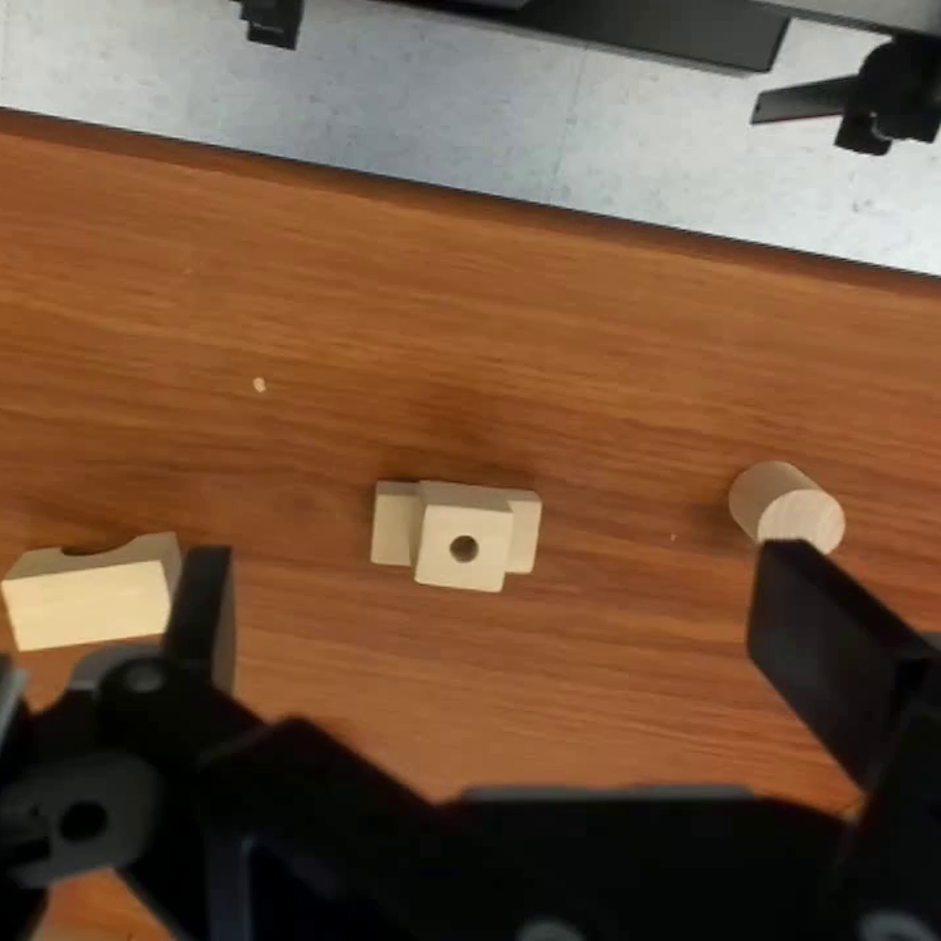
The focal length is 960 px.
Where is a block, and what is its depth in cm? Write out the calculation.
Pixel: (786, 507)
Edges: (729, 495), (844, 514)
Apparent size = √((844 - 729)² + (514 - 495)²) = 117 px
Real size ≈ 4.0 cm
Depth = focal length × real size / apparent size = 960 × 4.0 / 117 = 32.8 cm
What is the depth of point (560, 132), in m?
1.06
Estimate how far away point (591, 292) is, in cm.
34.2
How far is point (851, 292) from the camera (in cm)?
33.9
